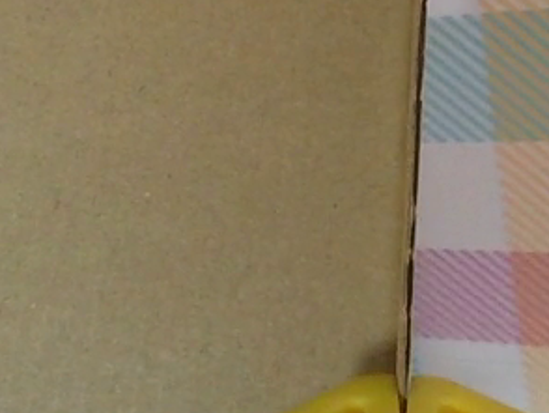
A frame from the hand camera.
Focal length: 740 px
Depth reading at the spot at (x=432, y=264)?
21.4 inches.
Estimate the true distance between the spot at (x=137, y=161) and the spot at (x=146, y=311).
1.1 inches.
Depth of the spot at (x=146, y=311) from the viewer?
5.5 inches.
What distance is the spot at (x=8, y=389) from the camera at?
5.7 inches.
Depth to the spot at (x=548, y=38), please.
16.3 inches.
